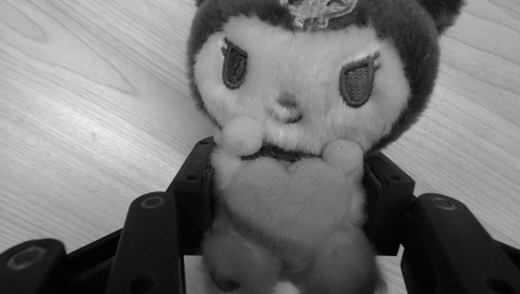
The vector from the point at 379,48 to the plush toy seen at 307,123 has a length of 2.4 cm.
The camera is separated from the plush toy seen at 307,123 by 7.0 cm.
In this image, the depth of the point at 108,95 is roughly 12.9 cm.
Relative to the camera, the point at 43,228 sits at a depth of 12.9 cm.
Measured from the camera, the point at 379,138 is 7.3 cm away.
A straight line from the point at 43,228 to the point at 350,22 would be 15.8 cm long.
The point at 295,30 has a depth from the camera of 6.2 cm.
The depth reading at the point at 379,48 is 6.1 cm.
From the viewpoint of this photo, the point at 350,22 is 6.1 cm away.
